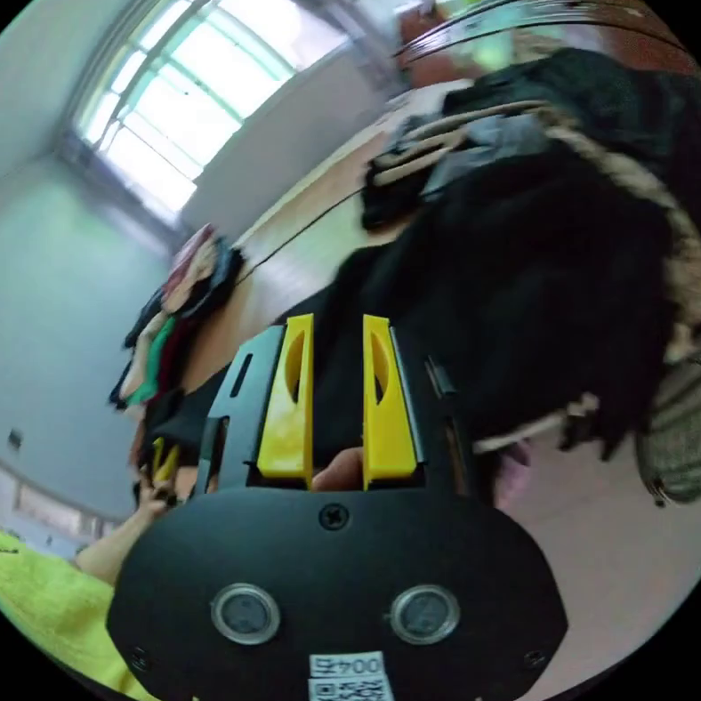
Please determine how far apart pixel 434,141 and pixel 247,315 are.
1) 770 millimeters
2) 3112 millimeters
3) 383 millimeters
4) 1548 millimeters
1
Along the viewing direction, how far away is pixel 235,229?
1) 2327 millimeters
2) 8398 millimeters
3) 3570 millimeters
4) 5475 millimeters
1
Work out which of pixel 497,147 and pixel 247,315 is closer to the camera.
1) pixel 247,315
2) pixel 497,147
2
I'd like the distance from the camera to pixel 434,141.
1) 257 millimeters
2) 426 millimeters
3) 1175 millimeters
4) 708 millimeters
2
